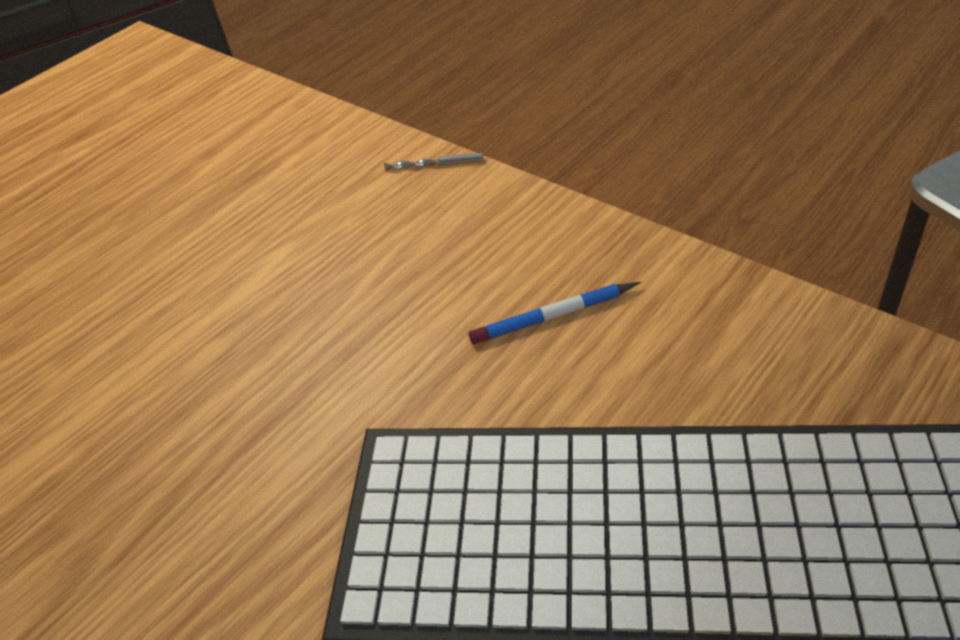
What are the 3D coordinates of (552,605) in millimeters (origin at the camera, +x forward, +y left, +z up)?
(409, -35, -139)

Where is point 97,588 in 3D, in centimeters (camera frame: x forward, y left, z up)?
(46.5, 21.1, -14.8)

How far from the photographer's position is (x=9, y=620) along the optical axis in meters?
0.458

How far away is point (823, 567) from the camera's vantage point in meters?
0.405

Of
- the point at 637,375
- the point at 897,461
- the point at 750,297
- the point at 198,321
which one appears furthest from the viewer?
the point at 198,321

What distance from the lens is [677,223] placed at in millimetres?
1814

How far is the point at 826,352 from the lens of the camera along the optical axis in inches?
20.31

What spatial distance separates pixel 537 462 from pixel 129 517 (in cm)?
24.2

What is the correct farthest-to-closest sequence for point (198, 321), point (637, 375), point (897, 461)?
point (198, 321) → point (637, 375) → point (897, 461)

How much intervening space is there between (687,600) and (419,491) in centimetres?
15.2

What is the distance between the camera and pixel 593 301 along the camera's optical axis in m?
0.561

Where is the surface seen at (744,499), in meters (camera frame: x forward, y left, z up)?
(0.435, -0.137, -0.093)

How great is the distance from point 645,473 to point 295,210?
37.2 cm

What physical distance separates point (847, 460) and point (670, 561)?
0.114 meters

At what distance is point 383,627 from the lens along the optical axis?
0.415 meters

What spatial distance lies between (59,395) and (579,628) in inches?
15.17

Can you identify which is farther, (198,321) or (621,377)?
(198,321)

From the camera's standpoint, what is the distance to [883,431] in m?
0.456

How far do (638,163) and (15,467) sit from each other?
5.430 feet

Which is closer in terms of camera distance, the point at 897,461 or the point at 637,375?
the point at 897,461

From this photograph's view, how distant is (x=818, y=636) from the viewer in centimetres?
38.6

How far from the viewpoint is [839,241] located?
171.6 cm
